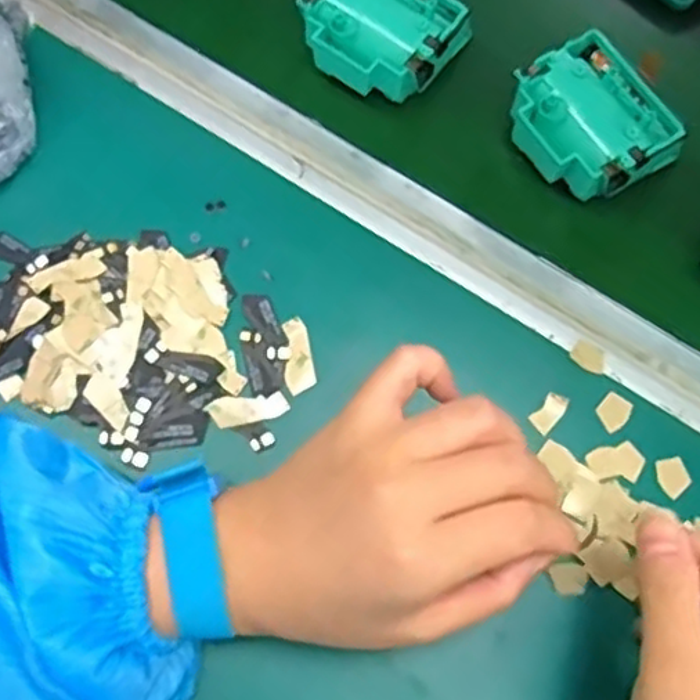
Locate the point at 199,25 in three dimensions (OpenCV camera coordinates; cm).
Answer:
(-8.9, -19.2, 48.3)

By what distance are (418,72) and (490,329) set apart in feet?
0.458

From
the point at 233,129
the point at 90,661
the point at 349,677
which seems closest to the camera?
the point at 90,661

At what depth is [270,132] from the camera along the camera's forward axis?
43.7cm

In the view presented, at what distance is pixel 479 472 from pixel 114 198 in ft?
0.804

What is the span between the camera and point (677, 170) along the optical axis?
454mm

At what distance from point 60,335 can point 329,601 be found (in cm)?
18.9

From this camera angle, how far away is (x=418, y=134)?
45.9 centimetres

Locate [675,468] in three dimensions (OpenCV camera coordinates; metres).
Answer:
(0.153, 0.056, 0.395)

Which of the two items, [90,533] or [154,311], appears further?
[154,311]

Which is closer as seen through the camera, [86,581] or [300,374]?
[86,581]

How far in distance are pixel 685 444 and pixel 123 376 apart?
26.9 cm

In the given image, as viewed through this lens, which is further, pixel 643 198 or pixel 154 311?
pixel 643 198

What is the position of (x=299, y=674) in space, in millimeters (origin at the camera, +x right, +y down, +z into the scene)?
(-22, 142, 368)

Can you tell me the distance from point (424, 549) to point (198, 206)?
0.222 meters

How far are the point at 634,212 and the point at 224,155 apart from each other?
0.732ft

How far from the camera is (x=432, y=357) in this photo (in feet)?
1.047

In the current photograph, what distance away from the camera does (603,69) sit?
42.9 centimetres

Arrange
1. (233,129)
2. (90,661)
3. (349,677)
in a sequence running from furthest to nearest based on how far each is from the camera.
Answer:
(233,129)
(349,677)
(90,661)

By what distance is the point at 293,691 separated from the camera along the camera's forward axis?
1.205 ft

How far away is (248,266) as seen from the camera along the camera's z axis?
1.352ft

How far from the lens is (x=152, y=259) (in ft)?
1.329

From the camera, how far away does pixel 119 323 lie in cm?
39.2
